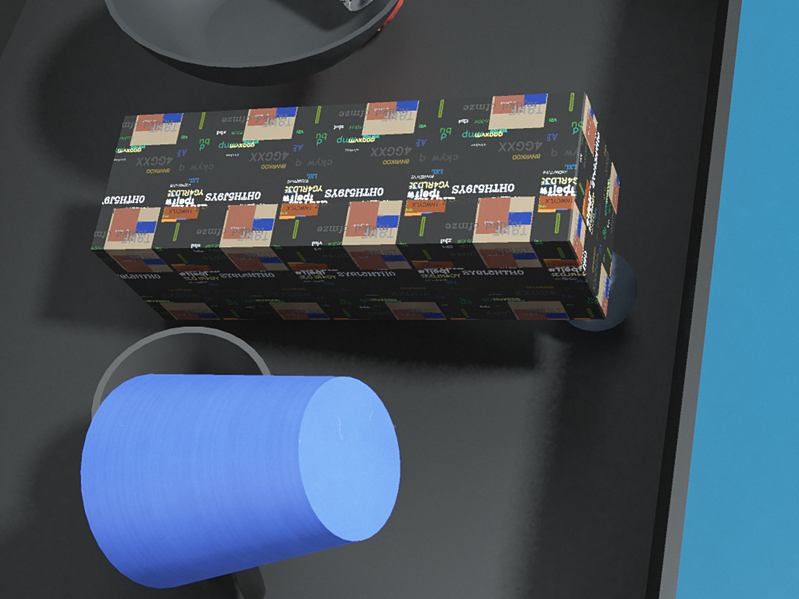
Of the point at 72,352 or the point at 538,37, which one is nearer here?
the point at 72,352

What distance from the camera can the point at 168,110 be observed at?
0.823 meters

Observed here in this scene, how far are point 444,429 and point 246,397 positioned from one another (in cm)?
20.0

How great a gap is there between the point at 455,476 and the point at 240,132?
0.605 feet

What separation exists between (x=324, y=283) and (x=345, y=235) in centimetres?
4.3

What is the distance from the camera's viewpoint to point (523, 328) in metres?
0.736

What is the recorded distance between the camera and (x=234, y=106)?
822mm

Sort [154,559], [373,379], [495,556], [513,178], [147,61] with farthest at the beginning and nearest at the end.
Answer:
[147,61]
[373,379]
[495,556]
[513,178]
[154,559]

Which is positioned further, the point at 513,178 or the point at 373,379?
the point at 373,379

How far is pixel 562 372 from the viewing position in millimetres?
722

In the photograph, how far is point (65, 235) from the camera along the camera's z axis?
0.780 m

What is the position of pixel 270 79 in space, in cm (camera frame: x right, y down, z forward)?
(-6.0, -10.2, 70.3)

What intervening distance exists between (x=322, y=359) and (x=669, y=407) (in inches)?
6.56

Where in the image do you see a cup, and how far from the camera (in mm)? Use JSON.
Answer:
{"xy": [235, 472], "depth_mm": 511}

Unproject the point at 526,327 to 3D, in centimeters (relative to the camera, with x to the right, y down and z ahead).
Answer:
(6.2, 1.3, 73.7)

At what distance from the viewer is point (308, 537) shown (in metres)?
0.512

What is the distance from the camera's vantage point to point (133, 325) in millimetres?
748

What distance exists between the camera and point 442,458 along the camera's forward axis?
0.699m
